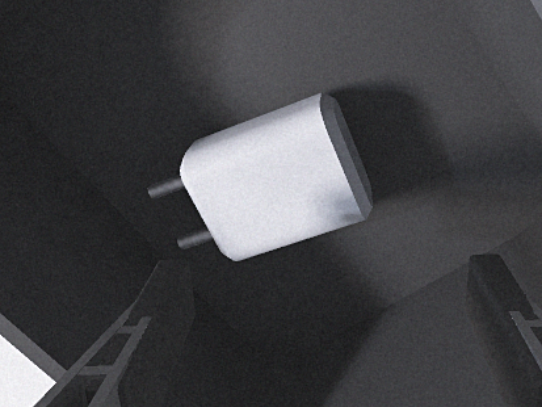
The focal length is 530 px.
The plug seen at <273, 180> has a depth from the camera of 143mm.
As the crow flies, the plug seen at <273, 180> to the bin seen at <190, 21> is 52mm.
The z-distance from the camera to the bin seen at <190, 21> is 149mm.
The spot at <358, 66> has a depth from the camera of 148mm.
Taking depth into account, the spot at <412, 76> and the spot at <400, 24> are 15mm apart.
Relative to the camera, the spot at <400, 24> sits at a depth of 141mm.
